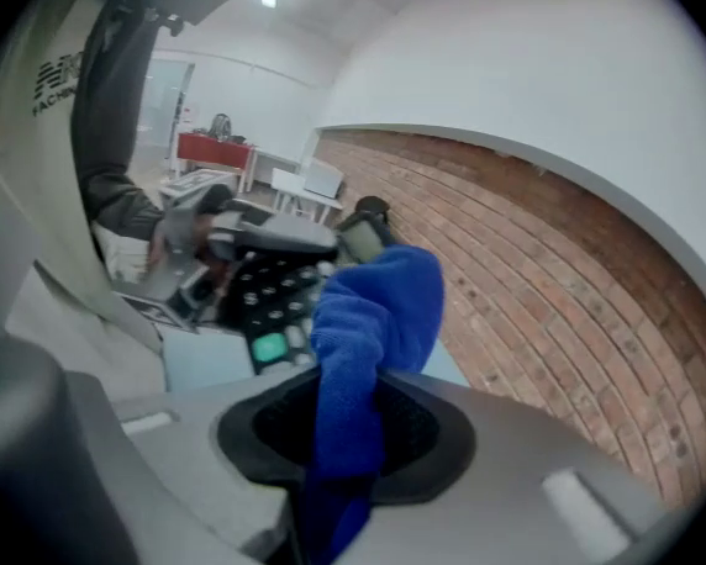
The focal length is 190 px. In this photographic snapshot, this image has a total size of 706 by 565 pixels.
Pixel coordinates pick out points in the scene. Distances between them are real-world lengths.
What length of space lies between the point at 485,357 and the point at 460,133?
79.7cm

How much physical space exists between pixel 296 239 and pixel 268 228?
24 mm

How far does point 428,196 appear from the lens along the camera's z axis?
77.8 centimetres

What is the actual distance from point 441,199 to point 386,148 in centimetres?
67.6

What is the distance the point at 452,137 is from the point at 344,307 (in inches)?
35.25

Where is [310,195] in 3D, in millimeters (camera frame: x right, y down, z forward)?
(-356, -725, 1446)

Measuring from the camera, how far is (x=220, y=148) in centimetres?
216.2

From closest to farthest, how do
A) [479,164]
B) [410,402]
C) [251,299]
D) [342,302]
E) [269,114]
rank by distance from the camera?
[410,402] → [342,302] → [251,299] → [479,164] → [269,114]

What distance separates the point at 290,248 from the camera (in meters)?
0.142

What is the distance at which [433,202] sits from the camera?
75.1 centimetres

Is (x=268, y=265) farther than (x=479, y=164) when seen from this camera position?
No

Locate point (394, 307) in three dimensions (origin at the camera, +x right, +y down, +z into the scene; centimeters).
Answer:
(2.5, 1.6, 11.2)

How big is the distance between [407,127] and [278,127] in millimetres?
3025

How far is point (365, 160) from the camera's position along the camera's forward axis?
131.1 centimetres

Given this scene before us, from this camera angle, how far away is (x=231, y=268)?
0.152 metres

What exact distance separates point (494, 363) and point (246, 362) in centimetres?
67.5

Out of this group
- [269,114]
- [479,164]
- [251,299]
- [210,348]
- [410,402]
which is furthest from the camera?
[269,114]

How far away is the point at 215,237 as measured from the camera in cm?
12.5

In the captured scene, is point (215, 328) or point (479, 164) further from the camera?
point (479, 164)

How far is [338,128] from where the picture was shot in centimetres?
188.7

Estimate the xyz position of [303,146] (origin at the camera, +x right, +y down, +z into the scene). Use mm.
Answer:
(-907, -2462, 2847)

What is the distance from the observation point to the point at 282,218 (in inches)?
5.60

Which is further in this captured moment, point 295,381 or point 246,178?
point 246,178
